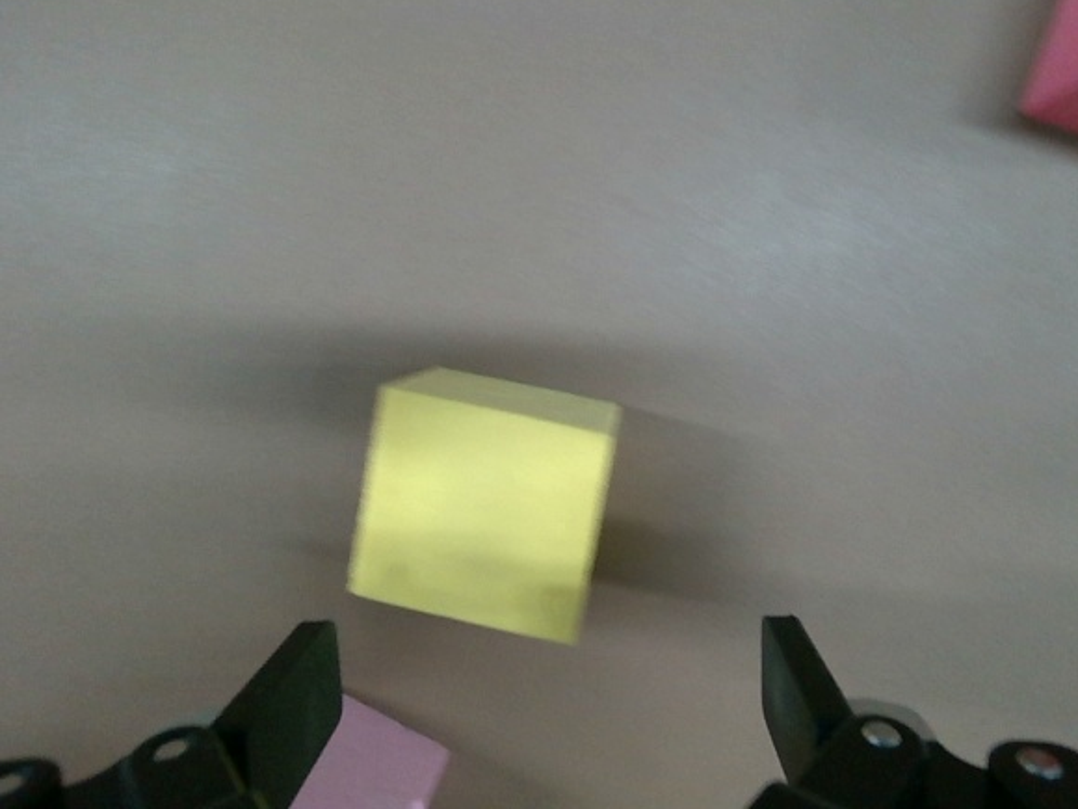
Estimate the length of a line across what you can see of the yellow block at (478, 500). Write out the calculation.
Real size: about 6.4 cm
Endpoints: (364, 479), (598, 523)
Apparent size = sqrt((598 - 364)^2 + (523 - 479)^2) = 238 px
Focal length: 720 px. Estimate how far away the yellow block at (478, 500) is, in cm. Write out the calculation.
Depth = focal length * real size / apparent size = 720 * 6.4 / 238 = 19.4 cm
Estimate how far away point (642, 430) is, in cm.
24.6
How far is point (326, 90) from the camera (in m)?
0.242
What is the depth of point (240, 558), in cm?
25.8
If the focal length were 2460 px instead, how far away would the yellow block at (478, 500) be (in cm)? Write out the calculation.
Depth = focal length * real size / apparent size = 2460 * 6.4 / 238 = 66.2 cm
